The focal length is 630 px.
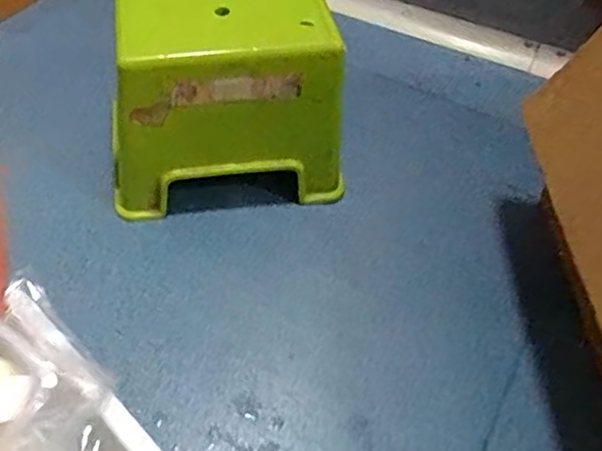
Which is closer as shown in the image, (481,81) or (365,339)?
(365,339)

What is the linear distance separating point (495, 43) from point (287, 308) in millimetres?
694

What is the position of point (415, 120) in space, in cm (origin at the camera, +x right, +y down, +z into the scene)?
(20.6, -19.6, 119.6)

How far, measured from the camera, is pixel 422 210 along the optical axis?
3.505ft

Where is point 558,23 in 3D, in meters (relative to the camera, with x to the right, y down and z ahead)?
(0.471, -0.380, 1.235)

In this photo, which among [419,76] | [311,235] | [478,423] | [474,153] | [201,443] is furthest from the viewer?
[419,76]

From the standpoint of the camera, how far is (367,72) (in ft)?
4.16

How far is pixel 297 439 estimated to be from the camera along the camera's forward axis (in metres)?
0.81

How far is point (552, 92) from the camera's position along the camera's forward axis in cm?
109.0

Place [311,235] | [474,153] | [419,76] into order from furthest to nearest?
[419,76], [474,153], [311,235]

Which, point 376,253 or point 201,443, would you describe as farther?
point 376,253

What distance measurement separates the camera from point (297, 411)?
83.5 cm

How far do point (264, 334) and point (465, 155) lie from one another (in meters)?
0.49

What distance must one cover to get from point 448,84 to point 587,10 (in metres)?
0.26

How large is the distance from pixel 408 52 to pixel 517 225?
1.482ft

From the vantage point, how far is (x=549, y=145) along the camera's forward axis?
114.8 centimetres

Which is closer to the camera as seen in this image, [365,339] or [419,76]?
[365,339]

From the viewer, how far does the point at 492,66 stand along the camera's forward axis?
4.143ft

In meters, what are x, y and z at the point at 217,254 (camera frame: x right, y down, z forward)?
(-0.127, 0.042, 0.950)

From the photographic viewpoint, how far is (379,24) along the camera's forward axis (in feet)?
4.36

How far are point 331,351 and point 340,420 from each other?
9.4cm

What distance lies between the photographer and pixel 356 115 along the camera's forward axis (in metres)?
1.20

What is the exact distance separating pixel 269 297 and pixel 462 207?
36.4 cm
